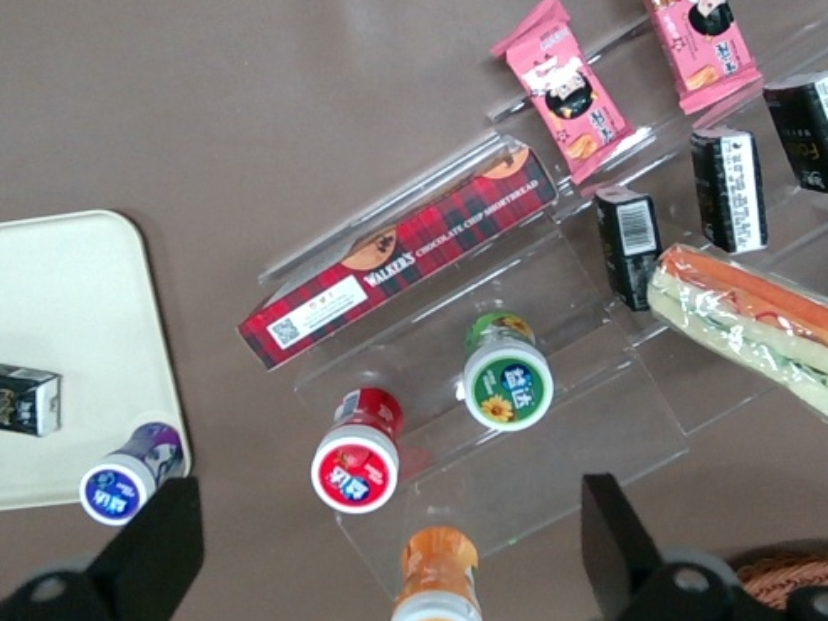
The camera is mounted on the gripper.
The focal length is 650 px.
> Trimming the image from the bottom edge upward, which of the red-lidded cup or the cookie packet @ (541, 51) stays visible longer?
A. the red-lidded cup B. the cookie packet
B
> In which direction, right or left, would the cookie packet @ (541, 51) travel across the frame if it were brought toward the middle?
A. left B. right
A
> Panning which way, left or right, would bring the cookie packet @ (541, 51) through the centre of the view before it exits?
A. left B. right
B
